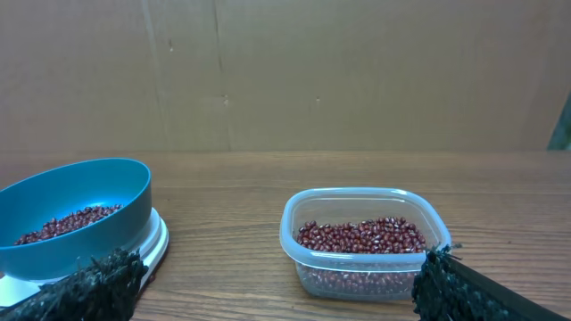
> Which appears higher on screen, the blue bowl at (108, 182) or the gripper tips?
In the shot, the blue bowl at (108, 182) appears higher than the gripper tips.
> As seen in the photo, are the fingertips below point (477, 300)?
No.
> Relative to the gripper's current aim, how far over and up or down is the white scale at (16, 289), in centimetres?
The offset is 27.4 centimeters to the left and 17.3 centimeters down.
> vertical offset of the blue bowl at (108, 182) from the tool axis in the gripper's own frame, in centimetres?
The TCP, moving up or down in the tool frame to center on the blue bowl at (108, 182), needs to go 11.6 centimeters down.
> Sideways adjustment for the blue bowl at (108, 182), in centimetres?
Roughly 23.5 centimeters to the left.
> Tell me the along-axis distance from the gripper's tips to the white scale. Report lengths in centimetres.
14.0 centimeters ahead.
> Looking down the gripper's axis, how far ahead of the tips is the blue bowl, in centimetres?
26.3 centimeters along the approach axis.
